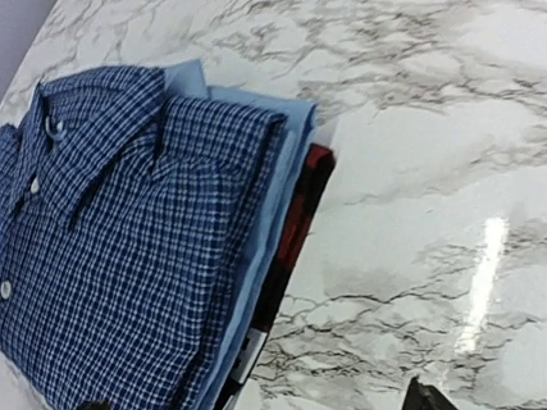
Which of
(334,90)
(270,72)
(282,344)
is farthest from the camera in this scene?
(270,72)

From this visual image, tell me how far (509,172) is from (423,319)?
10.3 cm

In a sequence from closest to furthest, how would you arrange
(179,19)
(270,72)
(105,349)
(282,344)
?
(105,349)
(282,344)
(270,72)
(179,19)

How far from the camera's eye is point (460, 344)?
0.736 ft

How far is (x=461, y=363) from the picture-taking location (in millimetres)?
220

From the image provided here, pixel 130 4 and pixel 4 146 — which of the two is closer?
pixel 4 146

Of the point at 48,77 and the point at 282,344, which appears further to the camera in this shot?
the point at 48,77

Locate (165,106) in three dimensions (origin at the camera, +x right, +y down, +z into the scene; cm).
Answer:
(-6.8, -6.2, 27.1)

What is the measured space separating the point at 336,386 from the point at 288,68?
0.241 meters

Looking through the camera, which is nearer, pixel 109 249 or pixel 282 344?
pixel 109 249

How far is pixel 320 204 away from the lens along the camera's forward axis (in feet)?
0.959

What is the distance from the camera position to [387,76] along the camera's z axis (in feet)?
1.002

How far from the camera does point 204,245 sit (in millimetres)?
214

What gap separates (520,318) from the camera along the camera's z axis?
0.214 meters

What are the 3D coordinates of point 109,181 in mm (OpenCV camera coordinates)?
(-100, -14, 256)

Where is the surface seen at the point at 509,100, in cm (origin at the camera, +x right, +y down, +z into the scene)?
(15.7, -6.8, 25.9)

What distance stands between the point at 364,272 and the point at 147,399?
5.70 inches

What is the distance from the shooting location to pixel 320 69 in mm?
332

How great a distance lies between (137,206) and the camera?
0.812 ft

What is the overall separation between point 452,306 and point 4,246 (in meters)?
0.306

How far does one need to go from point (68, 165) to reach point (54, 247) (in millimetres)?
53

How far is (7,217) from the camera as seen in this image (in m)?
0.297

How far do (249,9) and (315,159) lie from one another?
20.2 centimetres
